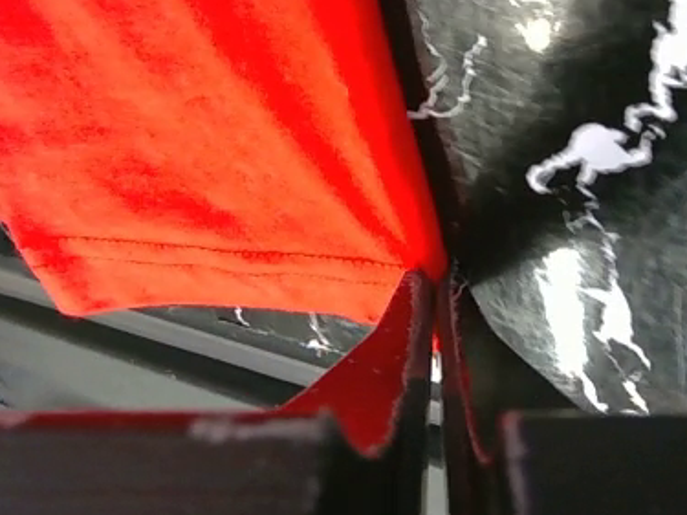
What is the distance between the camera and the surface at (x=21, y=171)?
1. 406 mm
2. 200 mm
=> 2
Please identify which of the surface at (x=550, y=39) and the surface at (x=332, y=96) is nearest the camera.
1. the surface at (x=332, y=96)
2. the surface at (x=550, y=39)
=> 2
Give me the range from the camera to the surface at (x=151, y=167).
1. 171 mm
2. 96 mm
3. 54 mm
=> 1
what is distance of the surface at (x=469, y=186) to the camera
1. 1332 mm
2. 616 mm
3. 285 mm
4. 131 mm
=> 4
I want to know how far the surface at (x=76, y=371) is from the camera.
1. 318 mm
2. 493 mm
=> 1
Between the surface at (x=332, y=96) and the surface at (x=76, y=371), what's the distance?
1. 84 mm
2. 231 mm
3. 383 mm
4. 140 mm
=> 2
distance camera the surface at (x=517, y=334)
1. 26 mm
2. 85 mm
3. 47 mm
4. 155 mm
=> 4
